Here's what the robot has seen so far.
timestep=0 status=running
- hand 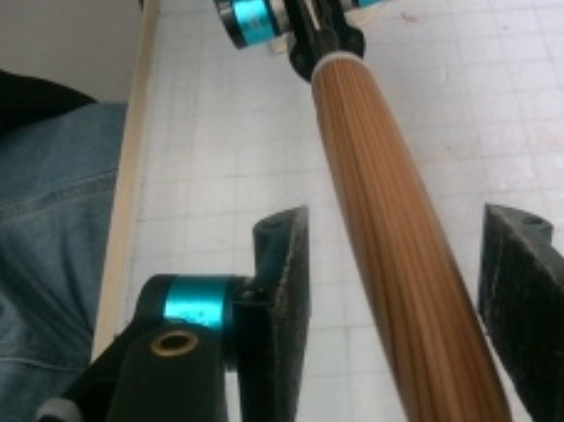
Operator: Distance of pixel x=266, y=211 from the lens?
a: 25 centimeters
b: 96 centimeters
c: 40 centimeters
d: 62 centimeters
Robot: a
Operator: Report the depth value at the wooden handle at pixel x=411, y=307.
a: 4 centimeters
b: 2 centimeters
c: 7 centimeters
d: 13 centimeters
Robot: c
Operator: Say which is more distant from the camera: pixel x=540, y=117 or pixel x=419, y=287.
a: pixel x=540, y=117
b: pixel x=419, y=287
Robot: a
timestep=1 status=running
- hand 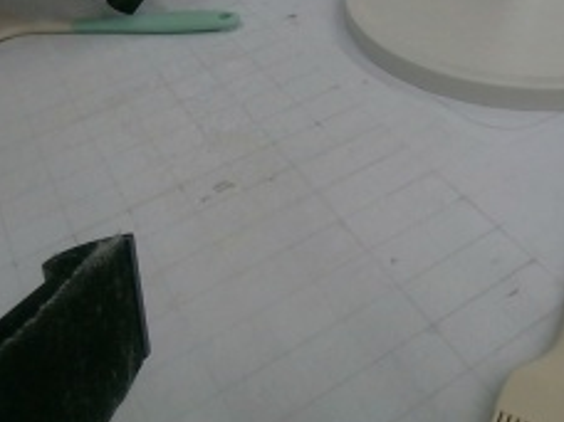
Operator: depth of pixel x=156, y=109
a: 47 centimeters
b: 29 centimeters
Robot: b
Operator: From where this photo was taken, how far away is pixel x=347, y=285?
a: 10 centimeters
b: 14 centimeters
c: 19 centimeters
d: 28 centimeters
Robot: c
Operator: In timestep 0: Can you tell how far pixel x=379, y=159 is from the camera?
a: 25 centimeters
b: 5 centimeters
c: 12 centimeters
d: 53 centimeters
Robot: c
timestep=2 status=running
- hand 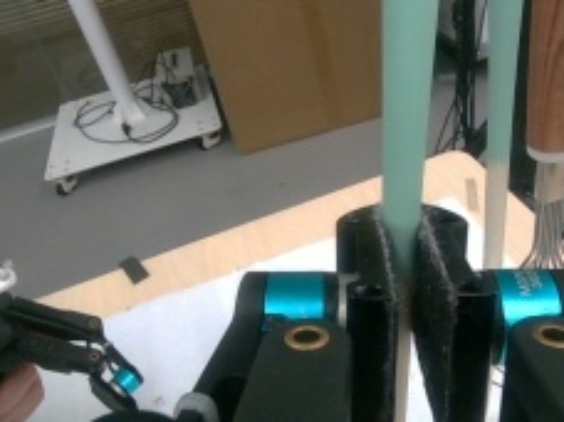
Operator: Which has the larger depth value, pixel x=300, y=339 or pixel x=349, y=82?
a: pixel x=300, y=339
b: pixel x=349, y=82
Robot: b
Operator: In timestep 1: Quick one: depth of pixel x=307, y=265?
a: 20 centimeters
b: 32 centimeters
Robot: a
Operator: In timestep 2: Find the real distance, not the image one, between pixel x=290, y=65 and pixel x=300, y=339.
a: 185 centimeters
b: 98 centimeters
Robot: a
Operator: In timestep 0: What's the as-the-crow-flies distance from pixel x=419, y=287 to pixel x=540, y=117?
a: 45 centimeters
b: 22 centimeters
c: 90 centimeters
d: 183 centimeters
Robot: b
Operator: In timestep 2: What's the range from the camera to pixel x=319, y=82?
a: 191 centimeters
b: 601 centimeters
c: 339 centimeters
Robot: a
